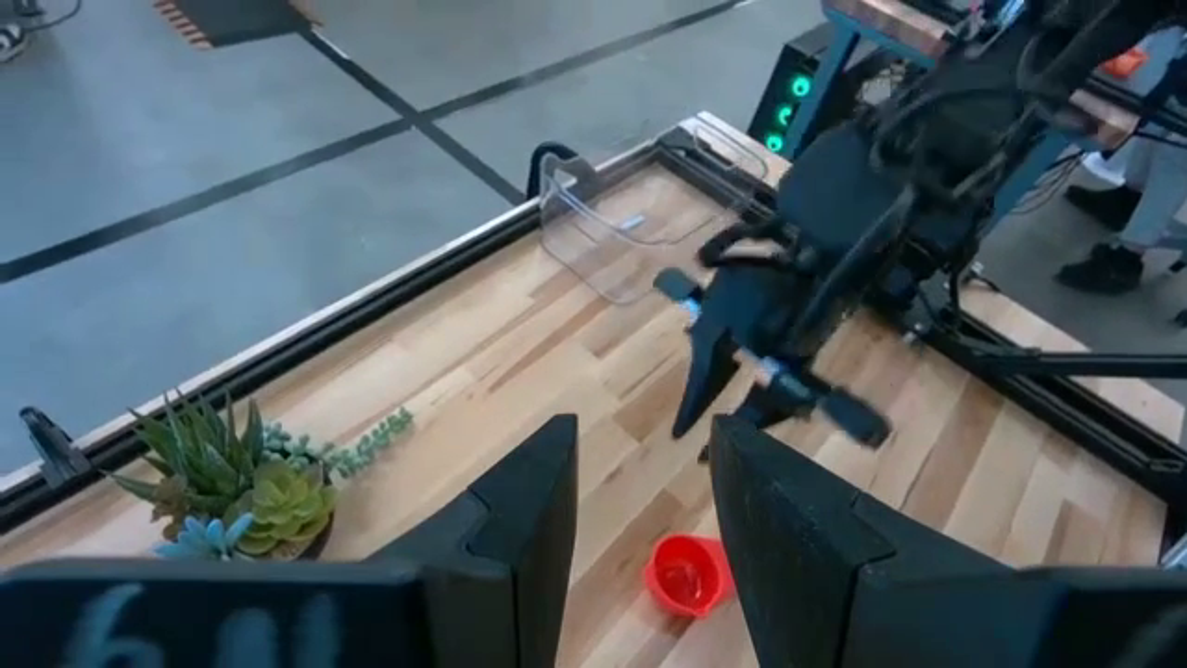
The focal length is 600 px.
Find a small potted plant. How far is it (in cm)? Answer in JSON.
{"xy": [249, 481], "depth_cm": 40.5}
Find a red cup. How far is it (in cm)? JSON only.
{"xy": [687, 574], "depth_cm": 49.6}
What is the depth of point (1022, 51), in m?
0.362
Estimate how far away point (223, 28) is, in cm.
233.9
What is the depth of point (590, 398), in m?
0.596
